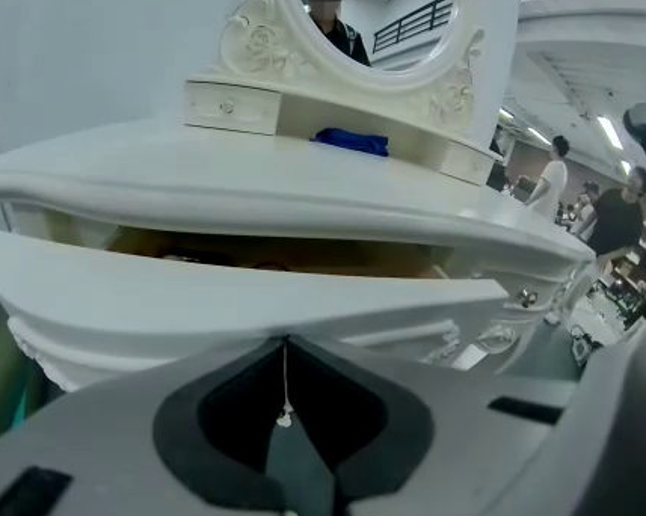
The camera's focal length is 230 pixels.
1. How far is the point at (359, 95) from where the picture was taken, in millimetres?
Roughly 445 mm from the viewpoint.
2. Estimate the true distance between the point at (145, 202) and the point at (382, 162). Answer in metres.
Somewhere around 0.379 m.
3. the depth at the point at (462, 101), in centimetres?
49.8 cm, roughly.
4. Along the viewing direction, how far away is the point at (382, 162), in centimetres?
38.5 cm, roughly.
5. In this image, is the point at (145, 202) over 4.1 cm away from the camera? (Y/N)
Y.
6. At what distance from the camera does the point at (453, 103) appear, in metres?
Maybe 0.496 m.
